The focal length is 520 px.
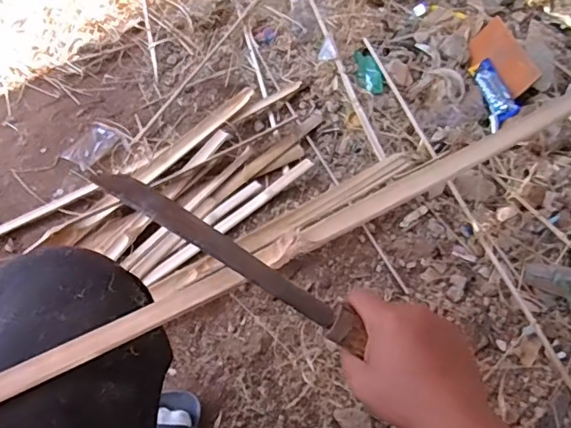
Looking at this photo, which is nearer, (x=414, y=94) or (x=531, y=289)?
(x=531, y=289)

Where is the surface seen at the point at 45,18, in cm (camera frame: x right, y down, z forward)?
(-54.0, -44.0, 117.8)

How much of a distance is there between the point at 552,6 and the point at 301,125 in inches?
32.90

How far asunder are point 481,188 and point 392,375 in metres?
0.71

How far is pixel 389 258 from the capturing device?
3.161 ft

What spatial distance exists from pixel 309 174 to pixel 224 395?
0.46 m

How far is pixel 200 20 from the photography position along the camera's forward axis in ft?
4.02

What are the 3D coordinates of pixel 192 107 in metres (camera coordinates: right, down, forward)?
(-0.201, -0.229, 1.129)

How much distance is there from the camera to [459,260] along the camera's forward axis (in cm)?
97.0

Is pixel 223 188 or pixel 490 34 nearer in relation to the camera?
pixel 223 188

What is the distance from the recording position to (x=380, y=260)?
96.2 cm

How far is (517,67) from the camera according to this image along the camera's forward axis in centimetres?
112.0

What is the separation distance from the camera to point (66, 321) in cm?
40.8

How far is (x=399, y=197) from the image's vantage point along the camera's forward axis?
0.48 meters

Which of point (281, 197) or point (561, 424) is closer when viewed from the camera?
point (561, 424)

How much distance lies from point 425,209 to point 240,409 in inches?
20.07

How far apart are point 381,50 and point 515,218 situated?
1.540 feet

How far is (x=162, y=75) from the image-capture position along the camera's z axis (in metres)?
1.18

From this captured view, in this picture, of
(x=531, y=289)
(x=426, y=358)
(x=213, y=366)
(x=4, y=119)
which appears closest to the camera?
(x=426, y=358)

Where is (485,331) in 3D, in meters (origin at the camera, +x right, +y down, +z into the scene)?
(0.338, 0.200, 0.892)

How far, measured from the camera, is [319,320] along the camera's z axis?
0.41 meters

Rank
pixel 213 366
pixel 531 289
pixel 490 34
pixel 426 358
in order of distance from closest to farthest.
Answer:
pixel 426 358, pixel 213 366, pixel 531 289, pixel 490 34

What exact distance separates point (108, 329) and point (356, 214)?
0.754 feet
